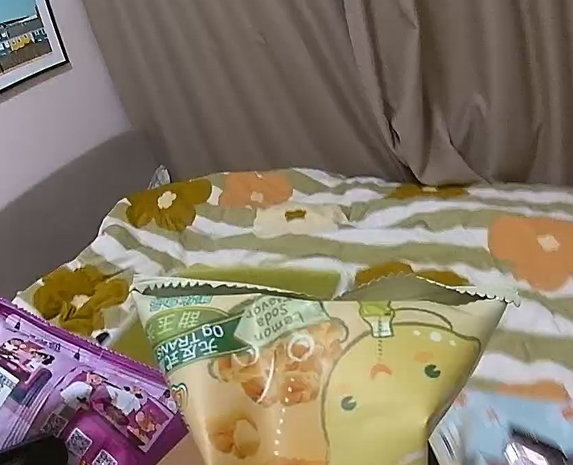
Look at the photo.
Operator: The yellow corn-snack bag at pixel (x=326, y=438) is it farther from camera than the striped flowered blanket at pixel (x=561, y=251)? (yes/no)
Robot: No
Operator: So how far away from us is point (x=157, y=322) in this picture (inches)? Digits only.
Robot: 4.1
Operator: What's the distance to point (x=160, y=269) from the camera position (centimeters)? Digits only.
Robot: 119.7
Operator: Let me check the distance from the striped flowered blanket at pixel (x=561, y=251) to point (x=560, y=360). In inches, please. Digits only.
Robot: 12.4
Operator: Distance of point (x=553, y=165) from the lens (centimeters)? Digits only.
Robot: 117.5
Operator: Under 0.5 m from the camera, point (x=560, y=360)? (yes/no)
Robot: No
